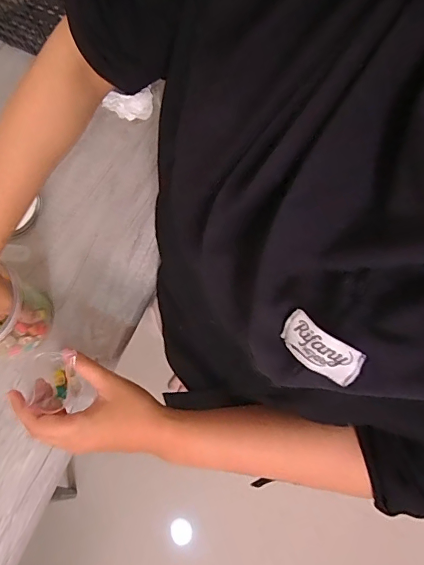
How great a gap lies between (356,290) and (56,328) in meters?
0.35

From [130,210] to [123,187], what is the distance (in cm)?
3.6

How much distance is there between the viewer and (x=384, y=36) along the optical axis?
0.495ft

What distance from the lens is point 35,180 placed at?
0.30 metres

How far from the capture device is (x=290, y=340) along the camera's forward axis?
7.89 inches

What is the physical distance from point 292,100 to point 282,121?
11 millimetres

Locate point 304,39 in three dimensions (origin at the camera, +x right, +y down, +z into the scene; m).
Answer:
(0.041, -0.112, 0.180)

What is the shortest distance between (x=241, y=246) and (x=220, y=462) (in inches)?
7.76

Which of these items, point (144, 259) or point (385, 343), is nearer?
point (385, 343)

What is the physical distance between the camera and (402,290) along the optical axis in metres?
0.20

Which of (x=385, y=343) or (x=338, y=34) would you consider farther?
(x=385, y=343)

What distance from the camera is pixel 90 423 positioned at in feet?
1.07

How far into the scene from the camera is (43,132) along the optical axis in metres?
0.28

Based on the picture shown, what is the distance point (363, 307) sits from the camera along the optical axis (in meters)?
0.20

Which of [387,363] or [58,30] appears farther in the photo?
[58,30]

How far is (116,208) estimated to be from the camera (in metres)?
0.50

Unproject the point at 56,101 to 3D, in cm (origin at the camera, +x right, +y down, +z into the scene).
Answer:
(-12.0, -14.1, 27.7)

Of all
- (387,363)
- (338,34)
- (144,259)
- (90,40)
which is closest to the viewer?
(338,34)

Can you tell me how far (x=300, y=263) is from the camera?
0.21 metres

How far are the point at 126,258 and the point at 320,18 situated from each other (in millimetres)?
353

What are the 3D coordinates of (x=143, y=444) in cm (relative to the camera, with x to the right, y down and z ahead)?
(-6.1, 13.3, 34.3)

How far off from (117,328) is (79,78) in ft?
0.91

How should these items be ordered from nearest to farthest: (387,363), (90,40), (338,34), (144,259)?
(338,34)
(387,363)
(90,40)
(144,259)
